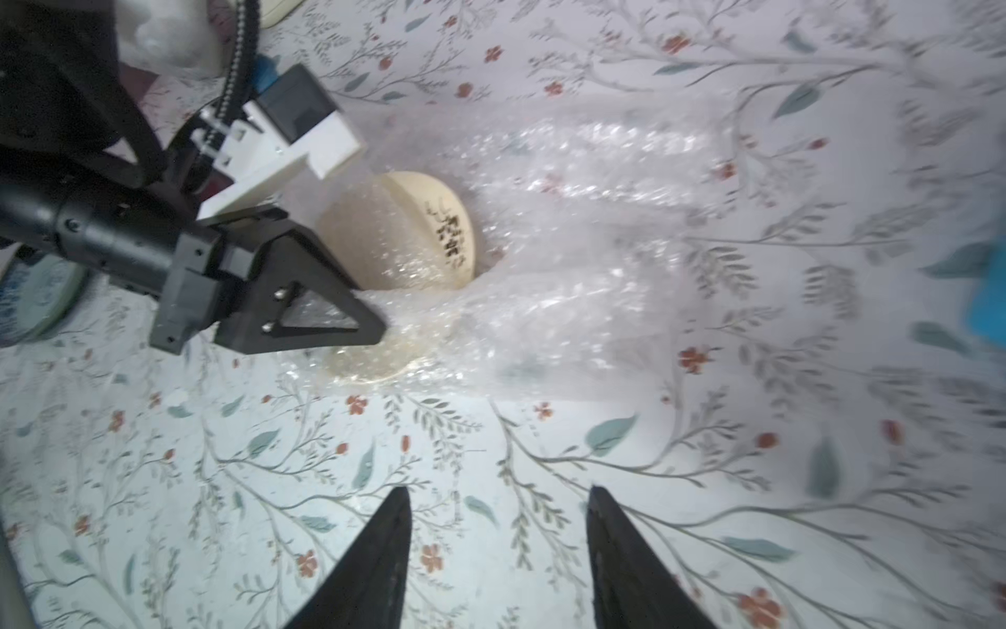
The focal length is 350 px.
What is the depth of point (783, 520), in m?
0.16
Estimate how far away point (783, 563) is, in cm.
16.0
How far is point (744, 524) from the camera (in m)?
0.17
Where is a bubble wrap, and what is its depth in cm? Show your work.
Pixel: (581, 180)
Edges: (501, 396), (512, 103)
Apparent size = sqrt((512 - 501)**2 + (396 - 103)**2) = 293 px
Actual size ~ 21.6 cm
Depth = focal length * actual size / apparent size = 350 * 21.6 / 293 = 25.8 cm
